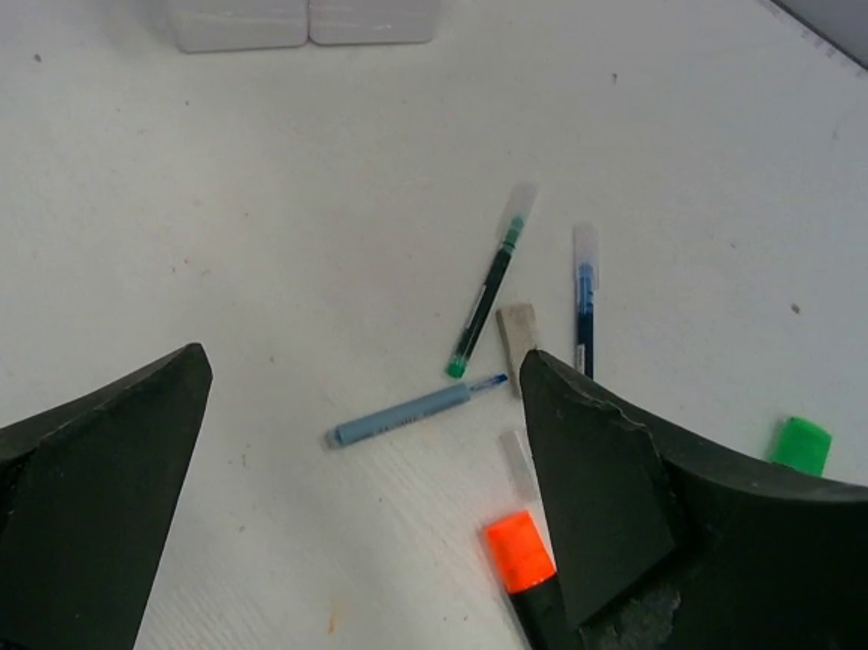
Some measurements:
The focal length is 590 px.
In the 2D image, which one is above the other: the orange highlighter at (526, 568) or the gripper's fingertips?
In the 2D image, the gripper's fingertips are above the orange highlighter at (526, 568).
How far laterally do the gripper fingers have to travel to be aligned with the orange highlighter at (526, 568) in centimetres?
Maybe 7 centimeters to the right.
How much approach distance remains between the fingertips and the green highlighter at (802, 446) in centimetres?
Looks like 6 centimeters.
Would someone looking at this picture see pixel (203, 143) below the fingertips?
No.
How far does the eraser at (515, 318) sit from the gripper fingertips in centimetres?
Close to 21 centimeters.
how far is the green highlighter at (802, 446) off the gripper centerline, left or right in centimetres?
Best guess: 24 centimeters to the right.
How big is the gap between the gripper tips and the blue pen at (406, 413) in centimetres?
About 18 centimeters from the blue pen at (406, 413).
